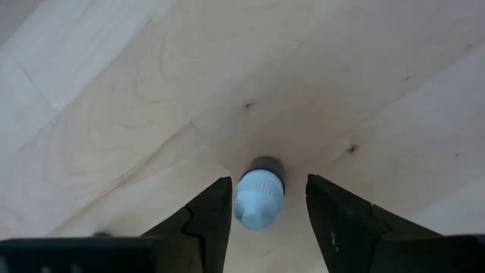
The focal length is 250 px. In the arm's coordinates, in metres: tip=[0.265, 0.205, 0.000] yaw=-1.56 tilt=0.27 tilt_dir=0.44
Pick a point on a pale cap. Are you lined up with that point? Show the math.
Pale cap: at (259, 199)
Spot straight below the gripper: (267, 182)
Error right in the image ≈ -0.002 m
Error up in the image ≈ 0.000 m
Image right, in the arm's axes = (cos(yaw), sin(yaw)) = (cos(-1.56), sin(-1.56)) = (0.011, -1.000)
Image up, in the arm's axes = (-sin(yaw), cos(yaw)) = (1.000, 0.011)
Move = error right × image right + error up × image up = -0.002 × (0.011, -1.000) + 0.000 × (1.000, 0.011) = (0.000, 0.002) m
Target = tip + move = (0.265, 0.205) + (0.000, 0.002) = (0.265, 0.207) m
Length of the move = √(0.000² + 0.002²) = 0.002 m
Lined up (within 0.02 m)? 0.002 < 0.02, so yes
